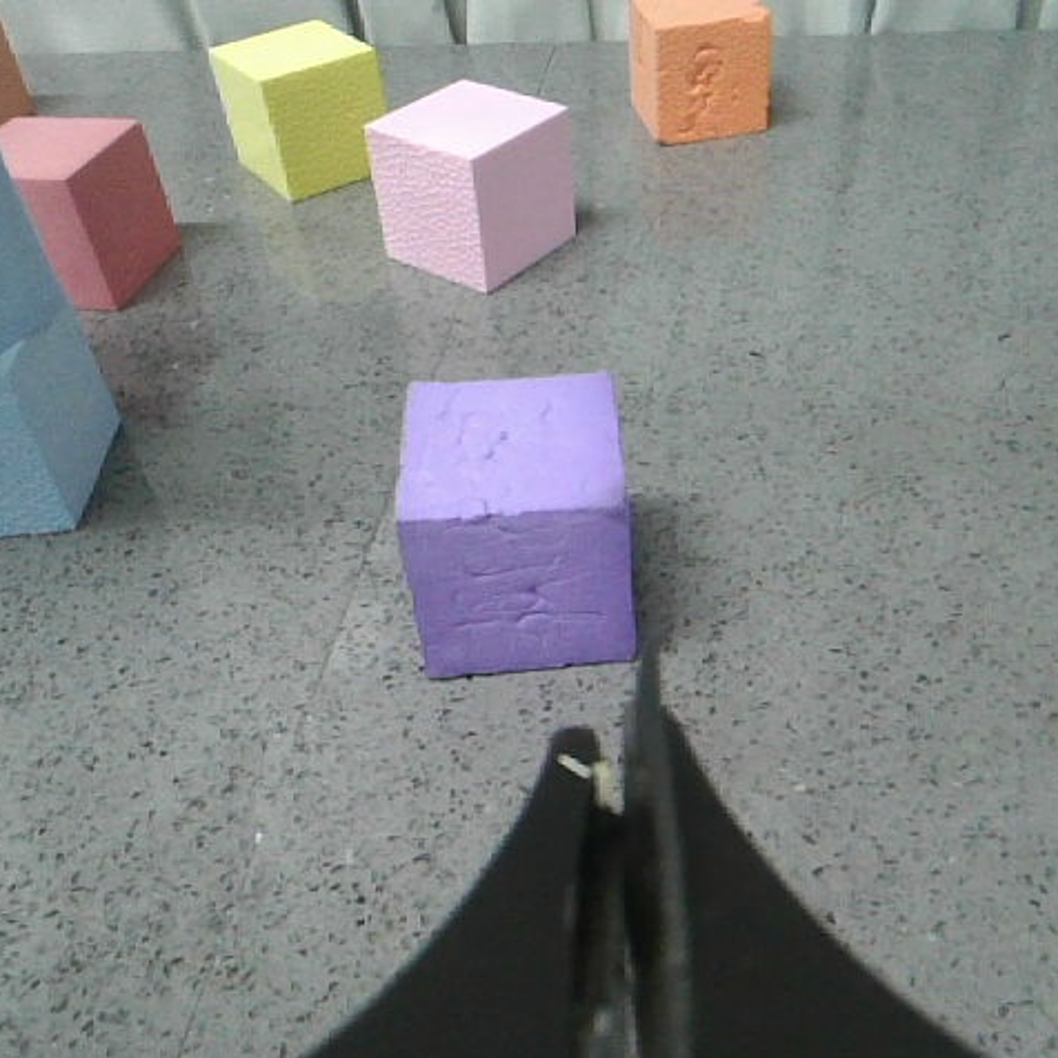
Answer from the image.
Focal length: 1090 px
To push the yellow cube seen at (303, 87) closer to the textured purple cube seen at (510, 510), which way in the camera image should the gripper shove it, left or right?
right

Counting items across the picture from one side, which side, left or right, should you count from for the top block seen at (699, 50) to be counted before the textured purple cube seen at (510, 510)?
right

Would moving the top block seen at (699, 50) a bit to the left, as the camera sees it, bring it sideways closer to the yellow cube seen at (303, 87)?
yes

